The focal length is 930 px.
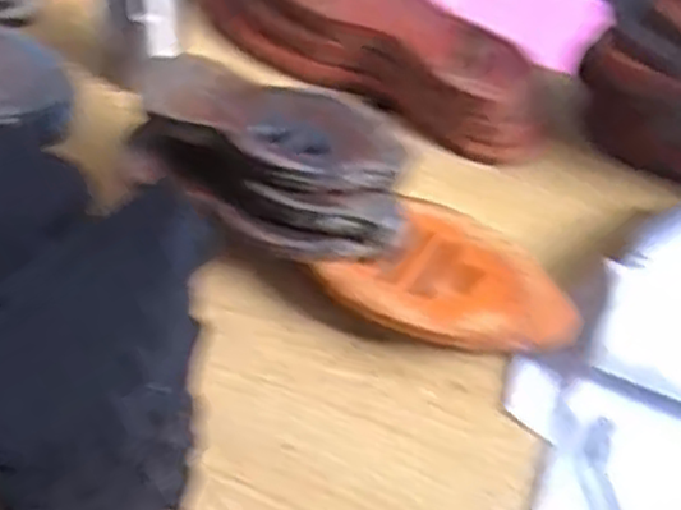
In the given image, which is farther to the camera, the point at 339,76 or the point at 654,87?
the point at 339,76

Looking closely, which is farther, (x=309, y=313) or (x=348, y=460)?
(x=309, y=313)

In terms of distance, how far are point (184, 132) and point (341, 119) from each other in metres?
0.103

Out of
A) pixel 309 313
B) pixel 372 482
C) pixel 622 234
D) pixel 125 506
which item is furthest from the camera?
pixel 622 234

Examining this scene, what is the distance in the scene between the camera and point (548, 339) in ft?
2.024

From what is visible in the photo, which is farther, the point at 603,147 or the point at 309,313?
the point at 603,147

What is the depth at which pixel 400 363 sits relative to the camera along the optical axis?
640mm

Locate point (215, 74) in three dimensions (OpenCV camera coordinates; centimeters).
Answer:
(-8.2, -11.8, 60.3)

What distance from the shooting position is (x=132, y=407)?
421 millimetres

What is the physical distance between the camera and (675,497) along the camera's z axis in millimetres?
582

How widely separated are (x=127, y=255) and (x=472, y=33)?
1.333 ft

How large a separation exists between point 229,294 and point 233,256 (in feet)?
0.089

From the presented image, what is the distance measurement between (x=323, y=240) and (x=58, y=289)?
0.208 metres

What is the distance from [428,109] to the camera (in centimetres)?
75.1

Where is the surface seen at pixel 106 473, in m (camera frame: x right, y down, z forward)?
(-0.110, 0.102, 0.431)

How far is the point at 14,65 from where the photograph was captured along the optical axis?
697 mm

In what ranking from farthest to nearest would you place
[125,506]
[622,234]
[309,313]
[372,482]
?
[622,234] > [309,313] > [372,482] > [125,506]

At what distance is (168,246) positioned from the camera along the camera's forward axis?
1.504 feet

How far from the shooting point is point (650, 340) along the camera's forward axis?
1.984 ft

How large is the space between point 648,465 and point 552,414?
0.210ft

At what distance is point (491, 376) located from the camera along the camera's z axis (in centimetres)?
63.8

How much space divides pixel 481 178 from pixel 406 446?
24.8cm

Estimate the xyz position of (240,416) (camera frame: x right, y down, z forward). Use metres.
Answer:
(-0.063, 0.101, 0.584)
